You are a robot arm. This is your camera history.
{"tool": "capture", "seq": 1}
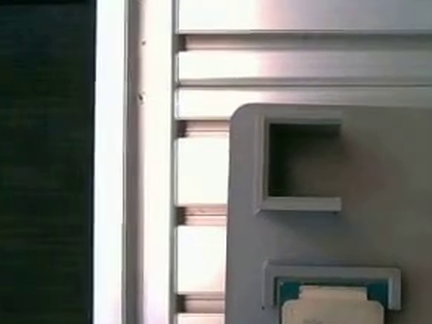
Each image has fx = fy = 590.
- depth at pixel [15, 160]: 46.4 in
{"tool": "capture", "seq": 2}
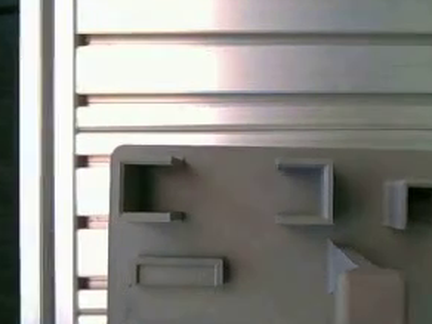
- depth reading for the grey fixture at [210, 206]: 15.0 in
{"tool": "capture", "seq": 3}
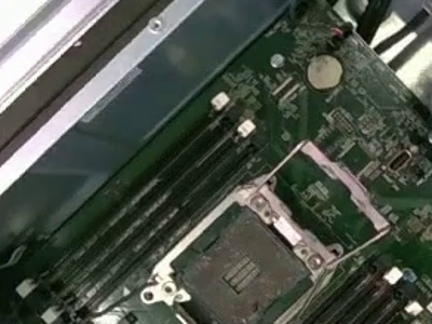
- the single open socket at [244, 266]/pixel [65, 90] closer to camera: pixel [65, 90]
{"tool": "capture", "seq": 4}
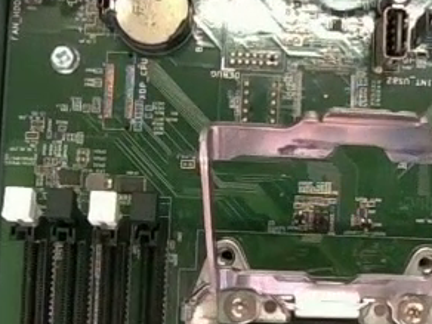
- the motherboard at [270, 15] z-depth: 6.6 in
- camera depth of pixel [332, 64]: 6.5 in
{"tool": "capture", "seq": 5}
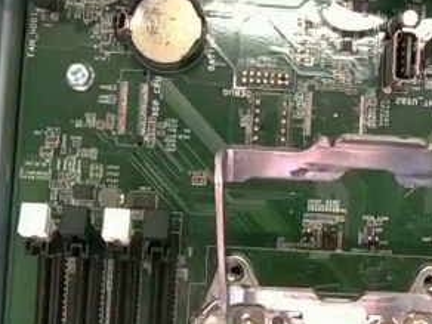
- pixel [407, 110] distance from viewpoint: 6.5 in
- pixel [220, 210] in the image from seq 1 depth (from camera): 10.7 in
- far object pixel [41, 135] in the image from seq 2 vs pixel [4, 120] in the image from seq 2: pixel [4, 120] in the image from seq 2
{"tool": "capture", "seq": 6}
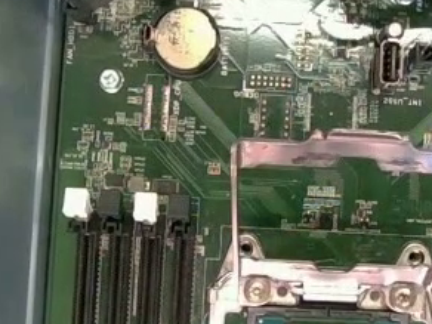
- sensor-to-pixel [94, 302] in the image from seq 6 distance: 7.6 in
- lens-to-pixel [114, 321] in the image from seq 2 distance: 15.1 in
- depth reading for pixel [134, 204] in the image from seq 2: 14.4 in
